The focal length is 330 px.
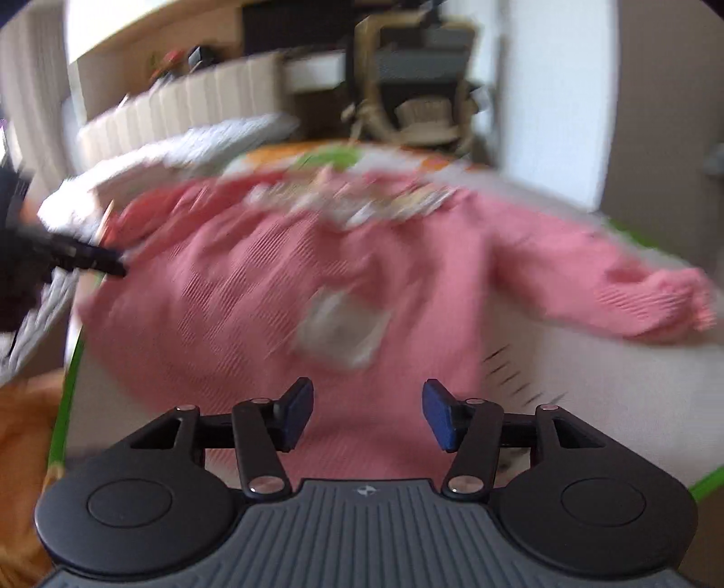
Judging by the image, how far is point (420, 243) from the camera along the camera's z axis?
26.9 centimetres

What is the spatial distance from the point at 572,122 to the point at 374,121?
26.35 inches

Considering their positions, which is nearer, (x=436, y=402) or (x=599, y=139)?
(x=436, y=402)

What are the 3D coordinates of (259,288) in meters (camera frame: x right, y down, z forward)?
(-0.080, -0.016, 0.247)

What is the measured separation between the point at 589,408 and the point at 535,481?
0.146m

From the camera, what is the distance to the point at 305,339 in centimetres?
21.9

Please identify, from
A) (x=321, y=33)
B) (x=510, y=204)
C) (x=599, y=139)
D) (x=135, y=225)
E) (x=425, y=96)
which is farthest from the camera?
(x=321, y=33)

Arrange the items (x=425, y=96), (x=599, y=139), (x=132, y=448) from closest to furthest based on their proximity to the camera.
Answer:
(x=132, y=448) → (x=599, y=139) → (x=425, y=96)

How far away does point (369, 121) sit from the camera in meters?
1.048

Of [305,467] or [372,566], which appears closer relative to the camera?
[372,566]

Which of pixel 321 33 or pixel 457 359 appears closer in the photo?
pixel 457 359

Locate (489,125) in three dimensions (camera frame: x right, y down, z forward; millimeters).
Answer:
(522, -773, 1209)

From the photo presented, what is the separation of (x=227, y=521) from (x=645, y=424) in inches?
8.45

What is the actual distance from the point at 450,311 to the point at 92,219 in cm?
77.3

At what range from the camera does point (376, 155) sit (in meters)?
0.545

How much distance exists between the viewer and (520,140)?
3.115 ft

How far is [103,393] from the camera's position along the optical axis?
0.660 ft

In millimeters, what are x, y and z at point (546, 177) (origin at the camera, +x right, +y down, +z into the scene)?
(508, -372, 806)

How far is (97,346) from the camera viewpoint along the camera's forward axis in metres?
0.239

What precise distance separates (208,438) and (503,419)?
8.3 cm

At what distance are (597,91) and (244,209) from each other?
0.707 metres

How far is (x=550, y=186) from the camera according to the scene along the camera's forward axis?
796 millimetres

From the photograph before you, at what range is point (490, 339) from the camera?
0.211 meters
